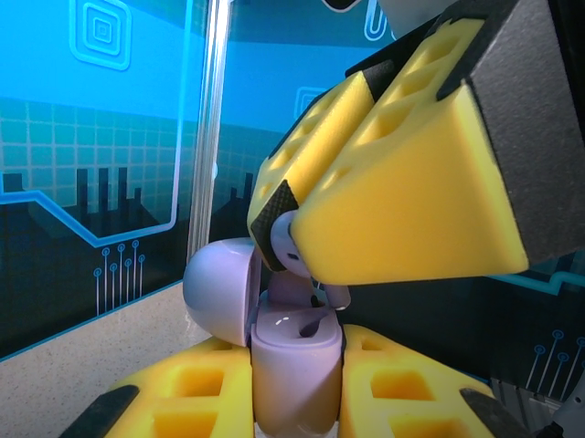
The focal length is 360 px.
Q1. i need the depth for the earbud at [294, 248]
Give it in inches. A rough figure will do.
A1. 3 in

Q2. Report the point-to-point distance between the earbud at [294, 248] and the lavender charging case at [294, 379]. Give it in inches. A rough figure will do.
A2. 1 in

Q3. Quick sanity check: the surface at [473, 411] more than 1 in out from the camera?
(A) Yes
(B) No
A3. A

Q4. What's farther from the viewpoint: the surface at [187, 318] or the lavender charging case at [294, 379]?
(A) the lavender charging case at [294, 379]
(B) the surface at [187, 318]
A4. B

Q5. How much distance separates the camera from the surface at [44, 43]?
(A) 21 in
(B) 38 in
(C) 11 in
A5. A

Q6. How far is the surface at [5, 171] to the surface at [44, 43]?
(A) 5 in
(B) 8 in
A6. B

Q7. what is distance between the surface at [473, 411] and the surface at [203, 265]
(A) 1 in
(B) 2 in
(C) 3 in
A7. B

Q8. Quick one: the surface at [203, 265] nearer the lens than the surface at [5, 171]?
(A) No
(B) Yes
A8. B

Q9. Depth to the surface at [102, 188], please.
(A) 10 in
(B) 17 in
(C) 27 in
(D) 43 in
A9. C

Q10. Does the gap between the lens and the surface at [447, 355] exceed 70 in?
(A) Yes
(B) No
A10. B

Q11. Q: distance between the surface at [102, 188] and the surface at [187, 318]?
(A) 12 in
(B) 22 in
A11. A

